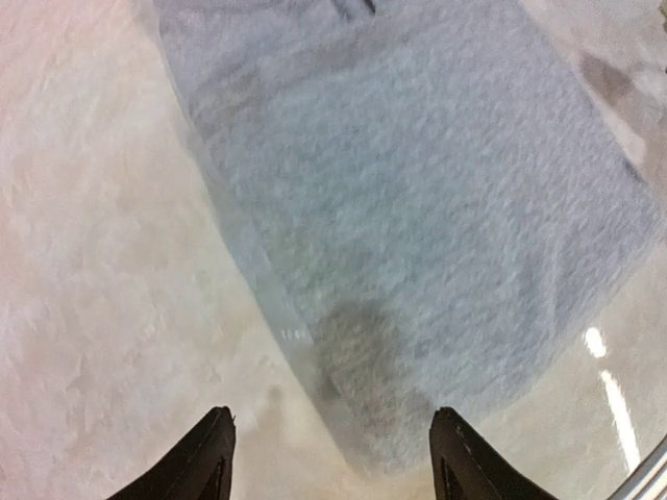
The camera is separated from the spot at [182, 380] by 0.159m.
The spot at [326, 298] appears at a camera distance of 0.156m.
As the crow flies, the spot at [205, 70] to the spot at [326, 298] is 0.146m.
For the spot at [168, 295] versus the spot at [211, 421], closer to the camera is the spot at [211, 421].
In this image, the depth of the spot at [224, 166] is roughly 0.173m.
From the viewpoint of this photo, the spot at [205, 70] is 0.181m away.
The spot at [330, 441] is at a depth of 0.157m.
The spot at [168, 295] and the spot at [211, 421] are 0.100m apart.
